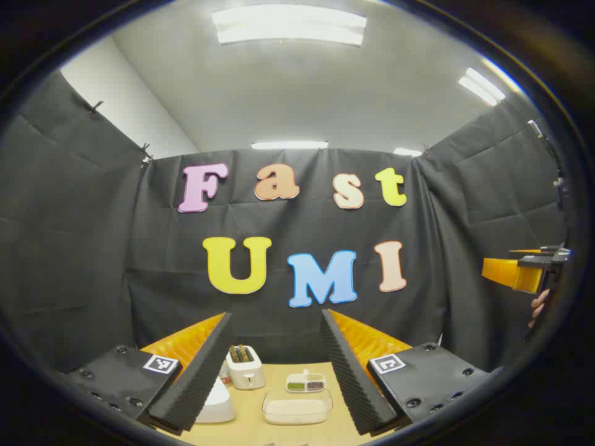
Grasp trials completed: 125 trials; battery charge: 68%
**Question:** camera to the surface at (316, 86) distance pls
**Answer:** 204.1 centimetres

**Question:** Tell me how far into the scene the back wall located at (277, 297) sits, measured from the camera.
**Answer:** 91.2 centimetres

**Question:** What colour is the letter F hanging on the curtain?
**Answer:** The letter F is pinkish purple.

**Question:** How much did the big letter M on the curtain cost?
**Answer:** The photo can't tell us what the letter M cost.

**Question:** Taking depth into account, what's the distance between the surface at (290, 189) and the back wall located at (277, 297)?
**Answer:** 64.6 centimetres

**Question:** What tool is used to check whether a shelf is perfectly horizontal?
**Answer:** A spirit level is used to check whether a shelf is horizontal.

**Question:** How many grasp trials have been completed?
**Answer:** 125 grasp trials have been completed.

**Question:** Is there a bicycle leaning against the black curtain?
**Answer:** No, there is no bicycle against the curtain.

